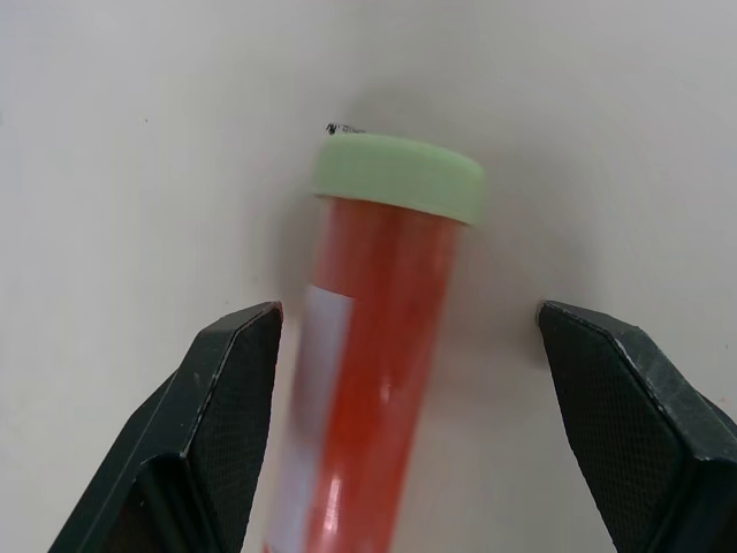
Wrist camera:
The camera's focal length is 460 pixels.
Q: From where the camera stands, is the loose test tube at 380,347 or the point at 221,241 closer? Format: JSON
A: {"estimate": "loose test tube at 380,347"}
Q: How far would I have to move to get from the point at 372,376 to the loose test tube at 380,347 in a straight line (mm)? Format: JSON
A: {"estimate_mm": 6}
Q: How far off is the point at 372,376 from whoever took this picture (mm)? Format: JSON
A: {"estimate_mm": 88}
Q: How far off is the point at 388,492 from whoever took this picture (mm)? Format: JSON
A: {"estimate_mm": 95}
Q: The point at 267,387 — depth (mm)? Format: JSON
A: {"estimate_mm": 94}
Q: The point at 641,202 is how far from the camera (mm)? Format: JSON
A: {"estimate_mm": 95}
Q: Report the depth value at the point at 403,343. (Unit: mm) Format: JSON
A: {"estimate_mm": 88}
